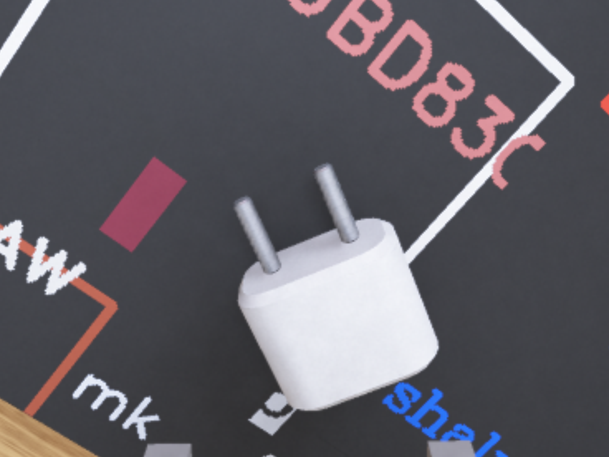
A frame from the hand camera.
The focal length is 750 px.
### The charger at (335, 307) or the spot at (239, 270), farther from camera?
That's the spot at (239, 270).

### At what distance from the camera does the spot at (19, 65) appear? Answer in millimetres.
The camera is 168 mm from the spot at (19, 65).

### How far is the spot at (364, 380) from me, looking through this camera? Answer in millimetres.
It's 166 mm away.

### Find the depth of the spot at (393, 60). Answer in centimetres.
Roughly 17 cm.

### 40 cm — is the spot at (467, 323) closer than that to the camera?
yes

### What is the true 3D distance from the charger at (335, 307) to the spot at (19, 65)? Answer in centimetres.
About 9 cm.

